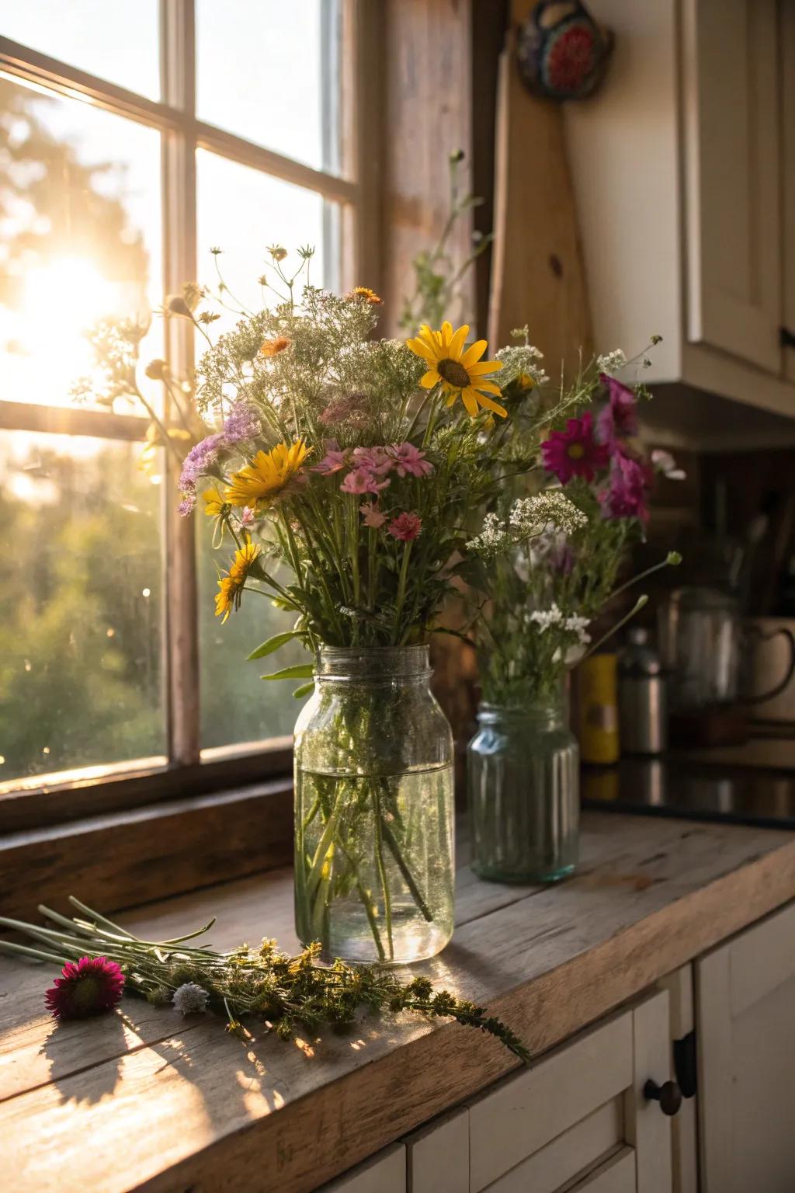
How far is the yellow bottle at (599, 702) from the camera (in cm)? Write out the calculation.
Endpoints: (596, 653), (600, 766)
Real size ≈ 18.7 cm
Size in the image = √((600 - 596)² + (766 - 653)²) = 113 px
Focal length ≈ 1130 px
Depth = focal length × real size / size in the image = 1130 × 18.7 / 113 = 187.0 cm
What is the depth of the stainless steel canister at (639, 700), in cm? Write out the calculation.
Endpoints: (639, 628), (644, 756)
Real size ≈ 22.7 cm
Size in the image = √((644 - 639)² + (756 - 628)²) = 128 px
Depth = focal length × real size / size in the image = 1130 × 22.7 / 128 = 200.4 cm
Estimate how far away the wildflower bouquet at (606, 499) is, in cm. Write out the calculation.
Endpoints: (635, 386), (485, 701)
Real size ≈ 38.2 cm
Size in the image = √((635 - 485)² + (701 - 386)²) = 349 px
Depth = focal length × real size / size in the image = 1130 × 38.2 / 349 = 123.7 cm
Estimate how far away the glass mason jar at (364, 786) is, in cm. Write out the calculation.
Endpoints: (378, 648), (378, 965)
Real size ≈ 26.3 cm
Size in the image = 965 - 648 = 317 px
Depth = focal length × real size / size in the image = 1130 × 26.3 / 317 = 93.8 cm
